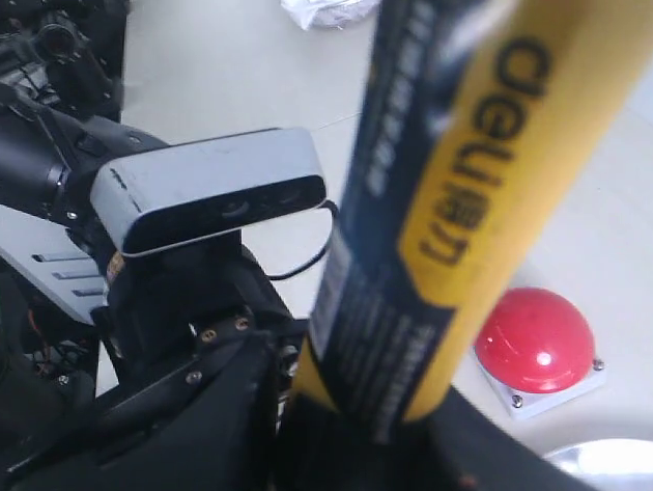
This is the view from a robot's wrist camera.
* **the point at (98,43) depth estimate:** 121 centimeters
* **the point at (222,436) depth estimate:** 8 centimeters
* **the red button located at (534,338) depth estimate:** 39 centimeters
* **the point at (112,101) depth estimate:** 100 centimeters
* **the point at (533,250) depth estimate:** 53 centimeters
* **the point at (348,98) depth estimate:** 82 centimeters
